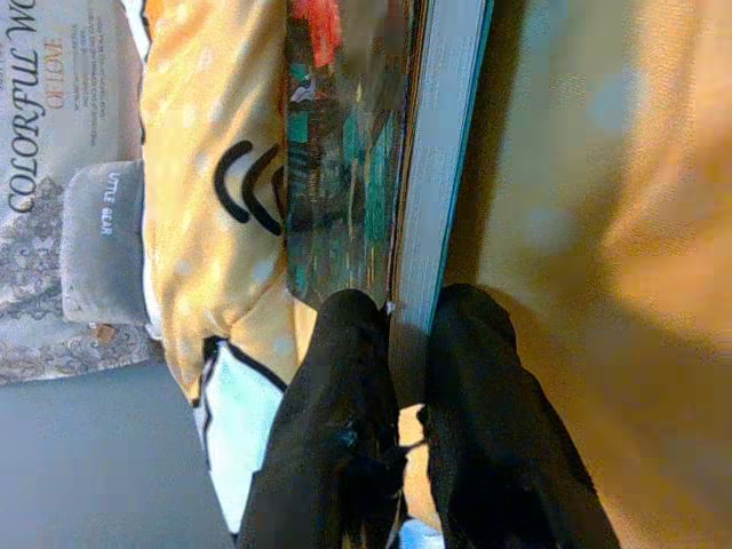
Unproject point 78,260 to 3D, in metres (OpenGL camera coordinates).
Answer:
(-0.619, 0.022, -1.005)

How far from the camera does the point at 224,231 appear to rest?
0.22 meters

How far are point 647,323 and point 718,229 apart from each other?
0.02 metres

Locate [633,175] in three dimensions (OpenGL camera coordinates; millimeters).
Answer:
(46, 16, -79)

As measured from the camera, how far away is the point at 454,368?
0.241ft

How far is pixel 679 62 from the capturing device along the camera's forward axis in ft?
0.23

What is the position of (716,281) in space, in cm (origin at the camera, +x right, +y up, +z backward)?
(5.6, -0.2, -7.4)

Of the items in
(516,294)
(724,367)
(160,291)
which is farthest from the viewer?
(160,291)

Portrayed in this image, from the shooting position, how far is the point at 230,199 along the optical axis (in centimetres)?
21.3

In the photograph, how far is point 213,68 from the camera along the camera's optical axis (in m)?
0.20

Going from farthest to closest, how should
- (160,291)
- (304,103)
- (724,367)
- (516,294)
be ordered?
(160,291), (304,103), (516,294), (724,367)

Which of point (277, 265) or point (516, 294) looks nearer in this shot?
point (516, 294)

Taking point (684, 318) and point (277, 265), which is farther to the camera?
point (277, 265)

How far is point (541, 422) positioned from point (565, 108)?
0.05 meters

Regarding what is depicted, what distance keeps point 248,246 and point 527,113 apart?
6.22 inches

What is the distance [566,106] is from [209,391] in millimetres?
244

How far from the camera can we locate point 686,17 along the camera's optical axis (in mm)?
69

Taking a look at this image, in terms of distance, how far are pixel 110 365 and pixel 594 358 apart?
1.22m

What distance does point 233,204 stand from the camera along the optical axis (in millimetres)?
214

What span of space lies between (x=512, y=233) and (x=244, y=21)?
0.17 meters

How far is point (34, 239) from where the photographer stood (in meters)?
1.11

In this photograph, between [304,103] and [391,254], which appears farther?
[304,103]

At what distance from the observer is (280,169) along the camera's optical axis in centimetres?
22.4
